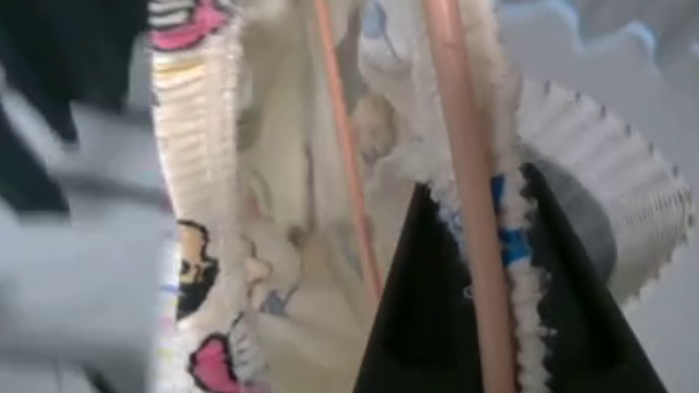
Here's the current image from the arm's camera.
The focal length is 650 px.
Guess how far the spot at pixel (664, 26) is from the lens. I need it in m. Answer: 1.384 meters
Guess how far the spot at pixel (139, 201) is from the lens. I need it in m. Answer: 1.113 meters
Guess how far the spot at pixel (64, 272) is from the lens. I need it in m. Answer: 1.053 meters
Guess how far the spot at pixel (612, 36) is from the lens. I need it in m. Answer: 1.429 meters
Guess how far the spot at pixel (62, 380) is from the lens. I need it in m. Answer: 0.773 meters
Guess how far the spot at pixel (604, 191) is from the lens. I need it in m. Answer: 0.878 meters
